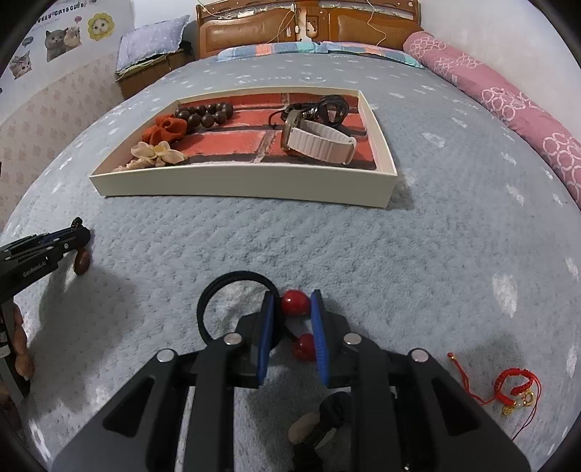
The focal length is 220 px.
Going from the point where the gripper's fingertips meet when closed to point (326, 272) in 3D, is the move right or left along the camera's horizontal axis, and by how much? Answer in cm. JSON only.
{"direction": "right", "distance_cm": 2.1}

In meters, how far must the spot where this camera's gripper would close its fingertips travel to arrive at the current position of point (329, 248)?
0.045

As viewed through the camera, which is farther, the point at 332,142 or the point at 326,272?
the point at 332,142

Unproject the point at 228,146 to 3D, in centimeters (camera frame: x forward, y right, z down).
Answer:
(24.1, -7.3, -10.9)

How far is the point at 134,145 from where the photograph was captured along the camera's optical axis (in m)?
0.251

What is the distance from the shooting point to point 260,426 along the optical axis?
3.32 inches

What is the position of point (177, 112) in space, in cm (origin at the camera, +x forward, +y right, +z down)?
(26.2, -16.8, -18.7)

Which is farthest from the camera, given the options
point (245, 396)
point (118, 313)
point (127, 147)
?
point (127, 147)

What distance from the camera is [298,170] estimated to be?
0.155 meters

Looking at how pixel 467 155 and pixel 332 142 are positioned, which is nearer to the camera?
pixel 332 142

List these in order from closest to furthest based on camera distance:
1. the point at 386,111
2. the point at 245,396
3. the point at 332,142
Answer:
the point at 245,396, the point at 332,142, the point at 386,111

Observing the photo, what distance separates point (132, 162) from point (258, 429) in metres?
0.291

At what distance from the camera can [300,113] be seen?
0.200 meters

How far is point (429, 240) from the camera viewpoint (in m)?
0.149

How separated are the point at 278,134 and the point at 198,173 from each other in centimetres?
12.7

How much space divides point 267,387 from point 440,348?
0.103 meters

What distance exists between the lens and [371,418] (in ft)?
0.129

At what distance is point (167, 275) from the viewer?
0.142 m

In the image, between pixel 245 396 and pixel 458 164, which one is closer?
pixel 245 396

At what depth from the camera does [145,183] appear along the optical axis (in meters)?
0.183

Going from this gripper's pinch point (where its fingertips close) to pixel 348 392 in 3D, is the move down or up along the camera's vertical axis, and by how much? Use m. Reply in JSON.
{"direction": "down", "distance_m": 0.044}

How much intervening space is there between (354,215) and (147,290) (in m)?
0.166

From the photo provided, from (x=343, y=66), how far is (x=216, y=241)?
0.839 meters

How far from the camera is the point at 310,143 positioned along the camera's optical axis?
0.605 feet

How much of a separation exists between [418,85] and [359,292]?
2.397 feet

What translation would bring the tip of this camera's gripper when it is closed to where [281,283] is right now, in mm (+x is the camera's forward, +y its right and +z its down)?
(8, -7, -9)

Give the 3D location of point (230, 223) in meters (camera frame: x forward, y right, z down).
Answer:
(0.169, -0.047, -0.012)
